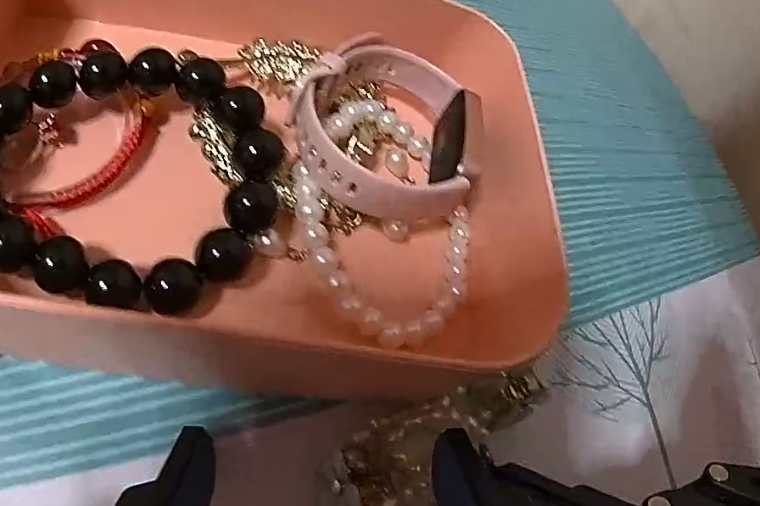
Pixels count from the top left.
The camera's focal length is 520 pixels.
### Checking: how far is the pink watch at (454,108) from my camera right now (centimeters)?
16.0

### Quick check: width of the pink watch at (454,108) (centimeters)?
5.8

